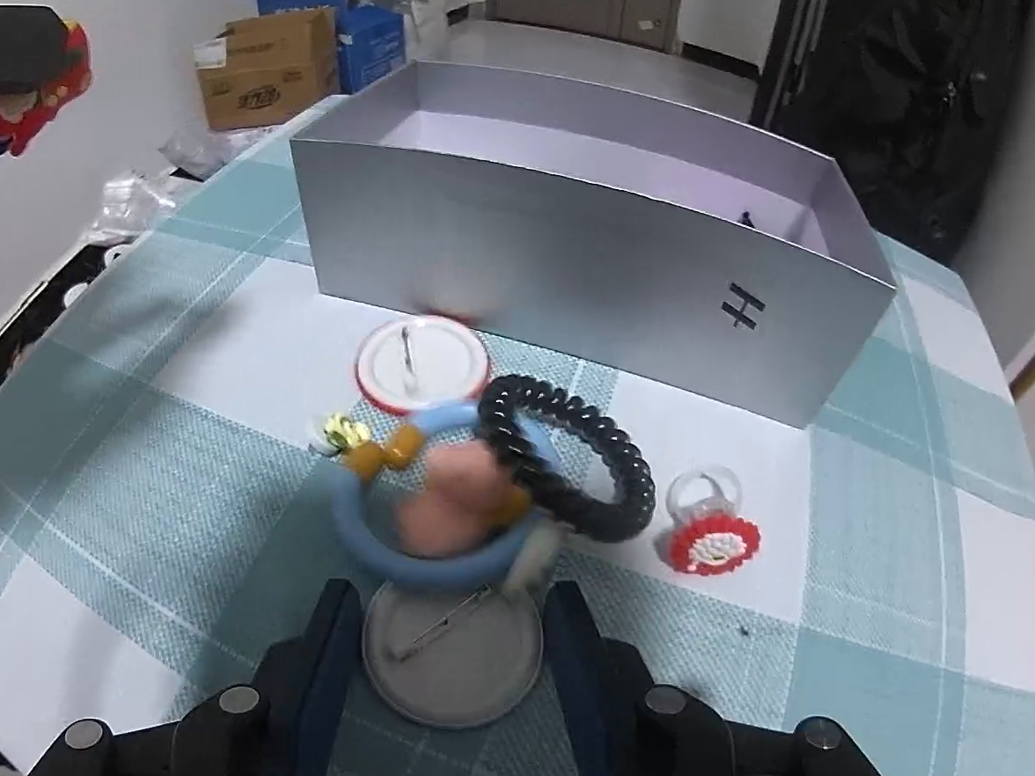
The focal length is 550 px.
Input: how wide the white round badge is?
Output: 0.042 meters
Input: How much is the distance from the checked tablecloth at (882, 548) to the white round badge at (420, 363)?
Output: 0.161 meters
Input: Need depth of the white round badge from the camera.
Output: 0.168 meters
